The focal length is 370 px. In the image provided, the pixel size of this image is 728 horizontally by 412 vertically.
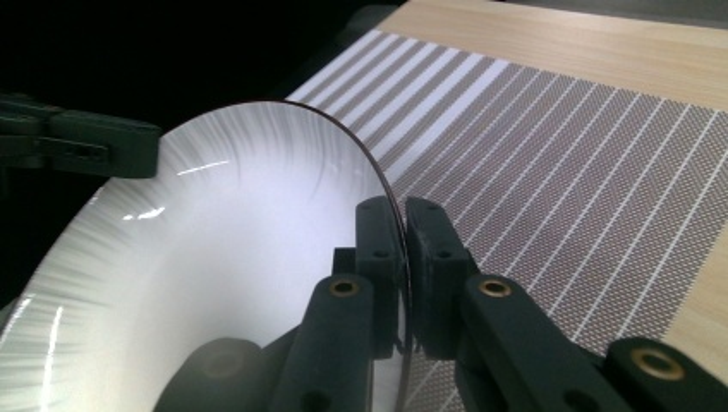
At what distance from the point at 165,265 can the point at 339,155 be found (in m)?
0.106

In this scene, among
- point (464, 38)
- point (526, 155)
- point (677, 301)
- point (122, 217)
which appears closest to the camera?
point (677, 301)

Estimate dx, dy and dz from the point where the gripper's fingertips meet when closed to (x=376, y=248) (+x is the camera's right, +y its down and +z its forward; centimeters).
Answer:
(-0.6, 0.1, -3.2)

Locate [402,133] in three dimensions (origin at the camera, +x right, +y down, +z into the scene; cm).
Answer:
(2.9, -5.2, 26.8)

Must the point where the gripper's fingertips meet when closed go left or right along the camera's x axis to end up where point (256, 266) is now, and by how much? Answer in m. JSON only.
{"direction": "left", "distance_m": 0.060}

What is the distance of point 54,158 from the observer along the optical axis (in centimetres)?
16.4

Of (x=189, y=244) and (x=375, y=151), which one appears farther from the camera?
(x=375, y=151)

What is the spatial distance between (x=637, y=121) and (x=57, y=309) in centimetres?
32.2

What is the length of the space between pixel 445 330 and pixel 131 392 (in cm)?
16.1

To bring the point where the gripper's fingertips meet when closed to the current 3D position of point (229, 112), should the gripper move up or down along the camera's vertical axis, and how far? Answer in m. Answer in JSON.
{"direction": "up", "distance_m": 0.054}

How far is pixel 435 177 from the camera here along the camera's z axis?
235 millimetres

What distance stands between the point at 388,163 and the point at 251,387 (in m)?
0.212

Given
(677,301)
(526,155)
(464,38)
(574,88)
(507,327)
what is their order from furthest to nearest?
(464,38)
(574,88)
(526,155)
(677,301)
(507,327)

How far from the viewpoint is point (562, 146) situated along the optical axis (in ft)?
0.730

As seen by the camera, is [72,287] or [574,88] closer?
[72,287]

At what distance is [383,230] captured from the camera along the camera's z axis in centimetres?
8.8

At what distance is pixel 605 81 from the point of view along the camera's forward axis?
0.244m

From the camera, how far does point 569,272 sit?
0.585ft

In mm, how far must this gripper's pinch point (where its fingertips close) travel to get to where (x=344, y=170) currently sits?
58

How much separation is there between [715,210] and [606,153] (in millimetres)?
55

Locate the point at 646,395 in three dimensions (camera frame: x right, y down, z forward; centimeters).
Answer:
(3.7, 2.5, 4.8)

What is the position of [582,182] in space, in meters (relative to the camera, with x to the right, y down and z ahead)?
(0.122, -0.013, 0.204)

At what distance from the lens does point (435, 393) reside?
16.3 cm

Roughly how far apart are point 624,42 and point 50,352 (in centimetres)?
38.3

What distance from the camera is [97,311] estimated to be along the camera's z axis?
17.5cm

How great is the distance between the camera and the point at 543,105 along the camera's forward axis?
24.7 centimetres
